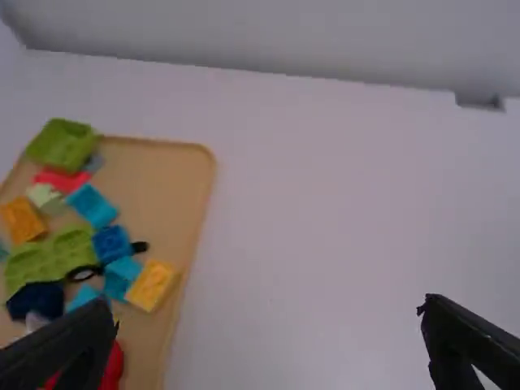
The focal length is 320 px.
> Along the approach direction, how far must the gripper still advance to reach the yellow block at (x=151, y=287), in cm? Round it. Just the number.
18
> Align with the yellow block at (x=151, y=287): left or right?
left
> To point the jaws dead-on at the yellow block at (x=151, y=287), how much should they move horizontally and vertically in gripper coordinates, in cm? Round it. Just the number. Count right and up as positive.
-12, -15
